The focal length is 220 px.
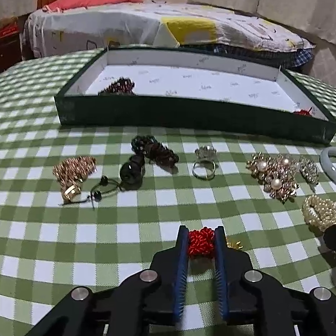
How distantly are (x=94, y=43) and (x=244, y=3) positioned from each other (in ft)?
4.62

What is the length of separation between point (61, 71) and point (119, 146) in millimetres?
266

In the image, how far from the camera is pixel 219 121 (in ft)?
0.72

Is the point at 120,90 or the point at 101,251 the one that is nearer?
the point at 101,251

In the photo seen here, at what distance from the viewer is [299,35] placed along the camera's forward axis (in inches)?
49.31

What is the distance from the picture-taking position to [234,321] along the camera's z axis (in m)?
0.06

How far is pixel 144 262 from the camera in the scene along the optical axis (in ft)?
0.41

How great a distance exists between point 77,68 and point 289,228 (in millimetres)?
409

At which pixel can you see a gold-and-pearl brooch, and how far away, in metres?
[272, 173], 0.169 metres

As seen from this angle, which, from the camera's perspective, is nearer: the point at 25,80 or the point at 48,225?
the point at 48,225

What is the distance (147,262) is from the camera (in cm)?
12.3

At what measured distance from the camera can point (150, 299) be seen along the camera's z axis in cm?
6.6

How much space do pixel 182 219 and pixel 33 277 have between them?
10.8 cm

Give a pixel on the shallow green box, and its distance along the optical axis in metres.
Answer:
[188, 115], 0.213 metres

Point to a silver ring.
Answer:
(205, 166)

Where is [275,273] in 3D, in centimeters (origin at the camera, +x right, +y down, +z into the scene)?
(6.6, 6.7, 11.7)

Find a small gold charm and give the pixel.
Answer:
[233, 244]

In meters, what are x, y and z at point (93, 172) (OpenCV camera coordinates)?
(-0.061, 0.003, 0.175)

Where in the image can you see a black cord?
(131, 171)

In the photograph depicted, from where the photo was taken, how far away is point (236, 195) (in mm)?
164

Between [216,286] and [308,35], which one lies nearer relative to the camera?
[216,286]

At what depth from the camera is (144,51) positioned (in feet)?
1.15
